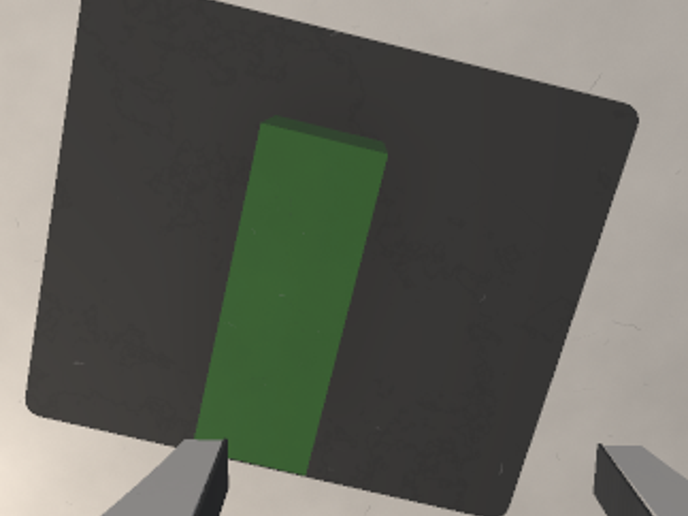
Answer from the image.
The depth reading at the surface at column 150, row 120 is 0.371 m.
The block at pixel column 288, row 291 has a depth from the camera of 0.331 m.
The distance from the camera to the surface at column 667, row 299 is 0.389 m.
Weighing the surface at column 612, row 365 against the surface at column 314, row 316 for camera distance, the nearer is the surface at column 314, row 316.
